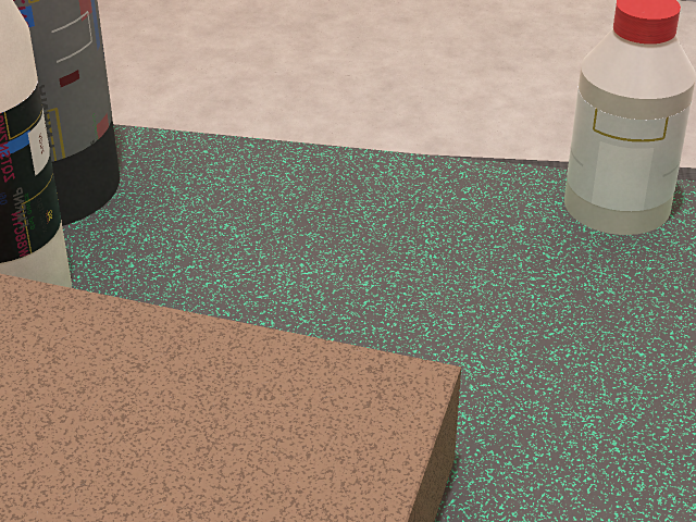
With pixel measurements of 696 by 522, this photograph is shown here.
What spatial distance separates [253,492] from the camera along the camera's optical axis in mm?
449

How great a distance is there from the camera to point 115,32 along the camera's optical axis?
2.86 meters

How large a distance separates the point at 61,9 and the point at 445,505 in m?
0.29

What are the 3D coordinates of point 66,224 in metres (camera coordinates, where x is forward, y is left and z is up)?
(0.667, 0.147, 0.019)

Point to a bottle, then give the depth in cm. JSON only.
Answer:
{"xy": [630, 122], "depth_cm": 62.0}

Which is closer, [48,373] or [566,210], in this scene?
[48,373]

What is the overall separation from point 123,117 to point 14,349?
2.10 m

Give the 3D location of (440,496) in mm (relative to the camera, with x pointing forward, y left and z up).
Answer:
(513, -37, -94)

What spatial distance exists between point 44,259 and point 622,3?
0.981 feet

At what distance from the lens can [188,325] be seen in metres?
0.52

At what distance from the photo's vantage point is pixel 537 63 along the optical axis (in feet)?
8.99

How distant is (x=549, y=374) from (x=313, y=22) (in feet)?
7.87

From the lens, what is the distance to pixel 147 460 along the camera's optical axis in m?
0.46

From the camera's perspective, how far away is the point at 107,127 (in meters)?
0.67

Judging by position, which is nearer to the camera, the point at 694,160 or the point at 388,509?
the point at 388,509

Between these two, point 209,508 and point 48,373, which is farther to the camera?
point 48,373

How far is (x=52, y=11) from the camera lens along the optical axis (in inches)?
23.59

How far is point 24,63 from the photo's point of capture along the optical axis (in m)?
0.54
